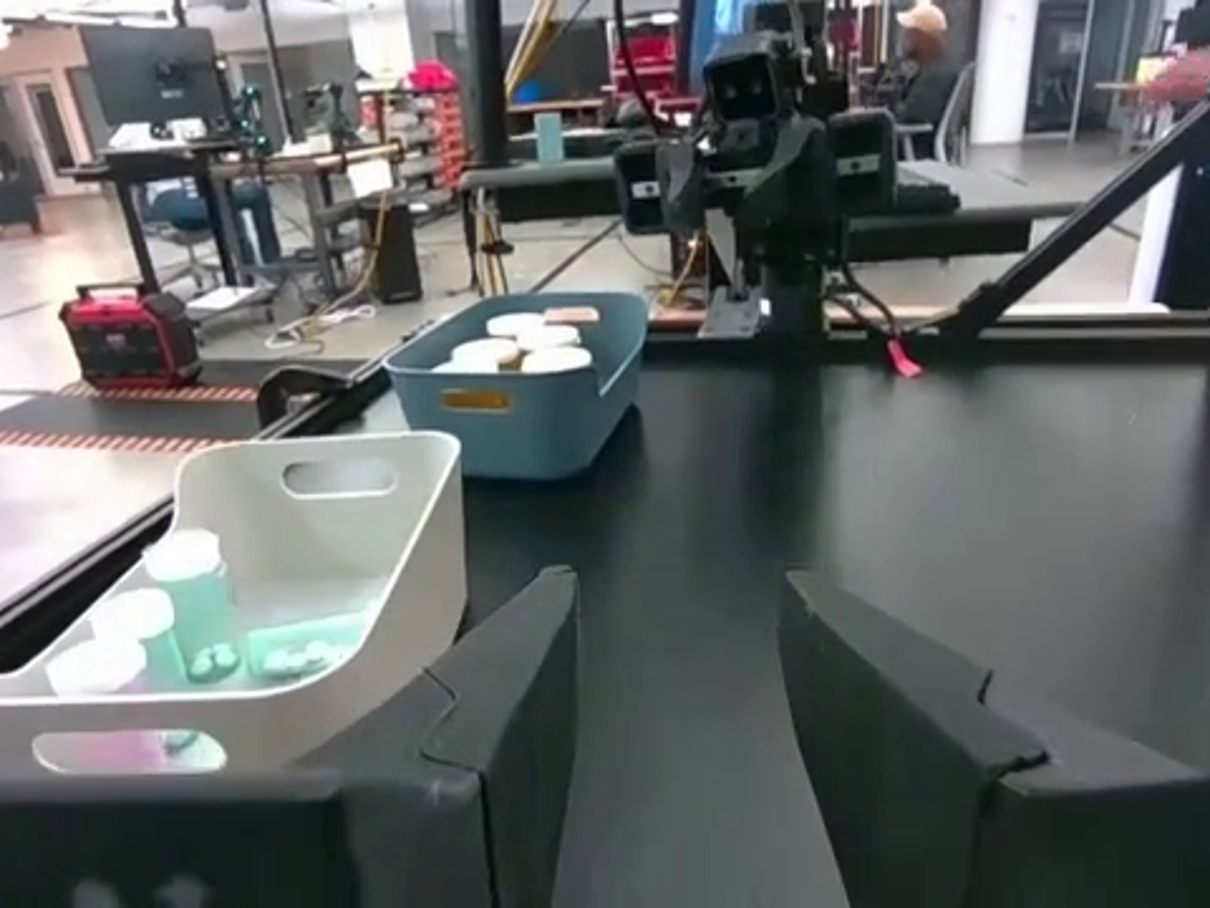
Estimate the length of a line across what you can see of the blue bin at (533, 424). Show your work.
True span ≈ 16.2 cm
Edges: (394, 385), (636, 385)
Apparent span = 636 − 394 = 242 px
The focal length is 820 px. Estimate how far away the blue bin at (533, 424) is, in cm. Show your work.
Distance = focal length × true span ÷ apparent span = 820 × 16.2 ÷ 242 = 54.9 cm
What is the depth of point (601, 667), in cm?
35.5
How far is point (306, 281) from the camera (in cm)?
404.6
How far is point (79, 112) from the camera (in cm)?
454.5
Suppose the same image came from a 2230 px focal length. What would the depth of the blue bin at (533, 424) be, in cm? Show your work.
Distance = focal length × true span ÷ apparent span = 2230 × 16.2 ÷ 242 = 149.3 cm
